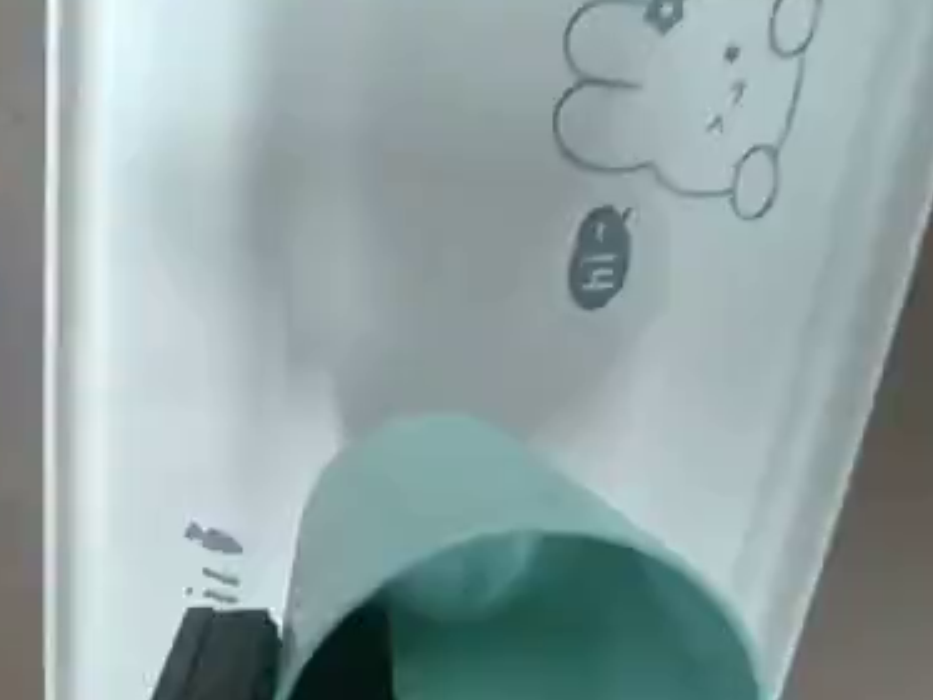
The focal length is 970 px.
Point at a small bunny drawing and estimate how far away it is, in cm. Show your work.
Pixel: (694, 86)
Opposite edges: (564, 48), (795, 102)
Size in pixels = √((795 − 564)² + (102 − 48)²) = 237 px
True size ≈ 6.2 cm
Depth = focal length × true size / size in pixels = 970 × 6.2 / 237 = 25.4 cm
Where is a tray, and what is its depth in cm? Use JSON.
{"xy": [494, 173], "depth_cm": 24.5}
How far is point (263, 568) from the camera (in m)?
0.28
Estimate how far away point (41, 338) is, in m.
0.25
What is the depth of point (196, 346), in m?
0.25
